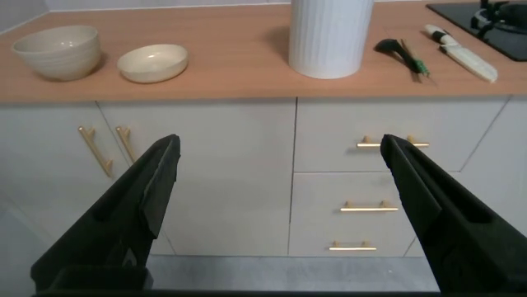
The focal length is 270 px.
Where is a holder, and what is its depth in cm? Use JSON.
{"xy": [328, 35], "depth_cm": 46.1}
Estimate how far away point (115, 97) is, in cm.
51.7
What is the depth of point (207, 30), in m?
0.678
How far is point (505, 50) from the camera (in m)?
0.580
